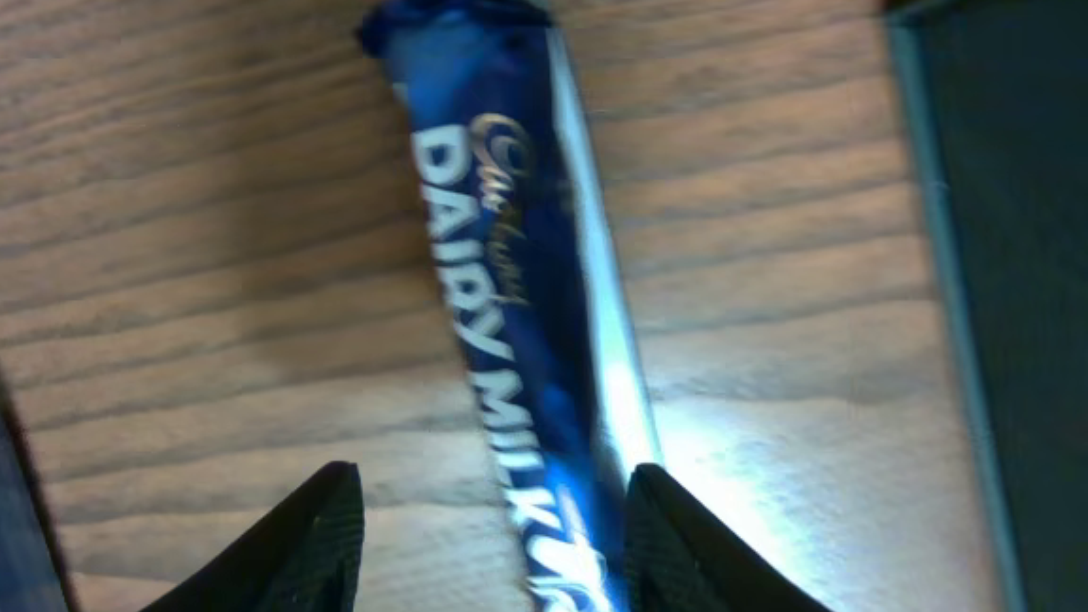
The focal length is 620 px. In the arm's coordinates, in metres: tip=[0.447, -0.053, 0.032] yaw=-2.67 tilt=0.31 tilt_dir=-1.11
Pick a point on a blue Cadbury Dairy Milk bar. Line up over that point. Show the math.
Blue Cadbury Dairy Milk bar: at (465, 40)
Where the gripper would land: (483, 462)
Gap right in the picture ≈ -0.004 m
Gap up in the picture ≈ 0.072 m
Picture right, in the arm's axes = (cos(yaw), sin(yaw)) = (cos(-2.67), sin(-2.67)) = (-0.891, -0.454)
Picture up, in the arm's axes = (-sin(yaw), cos(yaw)) = (0.454, -0.891)
Move = gap right * picture right + gap up * picture up = -0.004 * (-0.891, -0.454) + 0.072 * (0.454, -0.891) = (0.036, -0.062) m
New position = tip + move = (0.447, -0.053) + (0.036, -0.062) = (0.483, -0.115) m
Distance to move = sqrt(0.036^2 + (-0.062)^2) = 0.072 m
Lined up before the move (within 0.02 m)? 0.072 >= 0.02, so no
